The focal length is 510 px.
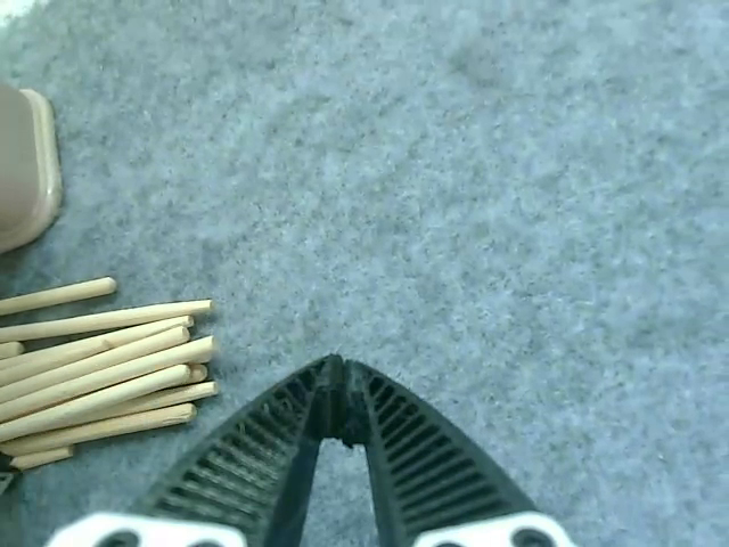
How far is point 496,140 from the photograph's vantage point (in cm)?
16.6

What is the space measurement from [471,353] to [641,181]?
0.071 metres

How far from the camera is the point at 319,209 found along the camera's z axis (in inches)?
6.81

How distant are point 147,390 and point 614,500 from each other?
5.40 inches

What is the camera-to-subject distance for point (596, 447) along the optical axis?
0.441ft

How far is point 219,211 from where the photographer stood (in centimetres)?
18.2

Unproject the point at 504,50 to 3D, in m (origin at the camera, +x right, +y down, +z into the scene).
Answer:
(0.043, -0.076, 0.175)

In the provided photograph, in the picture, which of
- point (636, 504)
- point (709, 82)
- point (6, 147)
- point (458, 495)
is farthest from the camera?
point (6, 147)

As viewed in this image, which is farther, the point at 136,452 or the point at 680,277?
the point at 136,452

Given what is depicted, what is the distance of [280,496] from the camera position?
8.4cm

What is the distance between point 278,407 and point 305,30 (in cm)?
15.1

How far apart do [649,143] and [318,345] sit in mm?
118

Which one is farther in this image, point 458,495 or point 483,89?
point 483,89

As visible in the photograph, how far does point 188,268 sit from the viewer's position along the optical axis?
0.178m

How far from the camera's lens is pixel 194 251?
0.179m

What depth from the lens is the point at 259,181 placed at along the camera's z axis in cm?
18.2

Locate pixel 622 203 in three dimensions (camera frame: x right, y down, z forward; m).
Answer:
(0.072, -0.021, 0.151)

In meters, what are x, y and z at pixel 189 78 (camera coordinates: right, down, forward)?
(-0.074, -0.077, 0.204)

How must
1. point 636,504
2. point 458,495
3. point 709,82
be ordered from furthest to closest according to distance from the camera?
1. point 709,82
2. point 636,504
3. point 458,495

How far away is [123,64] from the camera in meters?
0.214

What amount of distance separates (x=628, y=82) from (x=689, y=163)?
1.29 inches

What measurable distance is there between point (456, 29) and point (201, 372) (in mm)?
146
